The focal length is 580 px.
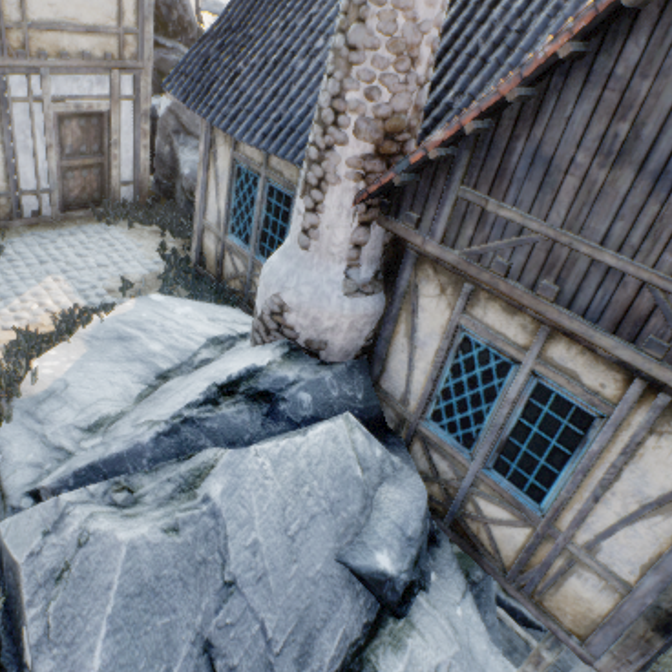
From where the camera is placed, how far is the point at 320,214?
648 cm

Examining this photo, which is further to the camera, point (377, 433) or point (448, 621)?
point (377, 433)

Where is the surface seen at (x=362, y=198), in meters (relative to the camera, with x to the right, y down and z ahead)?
(0.21, -1.39, 6.21)

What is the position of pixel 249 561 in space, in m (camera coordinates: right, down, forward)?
(-0.74, 1.88, 4.68)

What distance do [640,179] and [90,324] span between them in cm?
714

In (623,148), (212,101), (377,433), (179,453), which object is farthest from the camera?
(212,101)

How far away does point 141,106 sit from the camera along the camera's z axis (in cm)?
1210

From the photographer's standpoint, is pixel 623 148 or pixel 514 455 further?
pixel 514 455

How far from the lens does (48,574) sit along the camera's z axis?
13.6ft

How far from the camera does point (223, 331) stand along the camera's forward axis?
8926mm

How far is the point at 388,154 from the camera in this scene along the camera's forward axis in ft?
20.2

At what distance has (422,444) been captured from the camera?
6.99 m

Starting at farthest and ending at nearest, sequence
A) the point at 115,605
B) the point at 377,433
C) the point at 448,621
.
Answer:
the point at 377,433 → the point at 448,621 → the point at 115,605

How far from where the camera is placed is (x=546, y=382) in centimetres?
573

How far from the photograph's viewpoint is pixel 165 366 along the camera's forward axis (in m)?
7.81

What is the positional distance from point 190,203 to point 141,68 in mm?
2814

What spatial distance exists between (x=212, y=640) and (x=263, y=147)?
248 inches

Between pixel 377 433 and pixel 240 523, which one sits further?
pixel 377 433

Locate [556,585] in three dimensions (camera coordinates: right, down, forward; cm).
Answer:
(215, 253, 612)

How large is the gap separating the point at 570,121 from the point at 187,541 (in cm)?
443

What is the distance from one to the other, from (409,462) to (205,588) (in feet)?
10.1

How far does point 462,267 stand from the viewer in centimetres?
586

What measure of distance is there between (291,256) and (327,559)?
3.42m
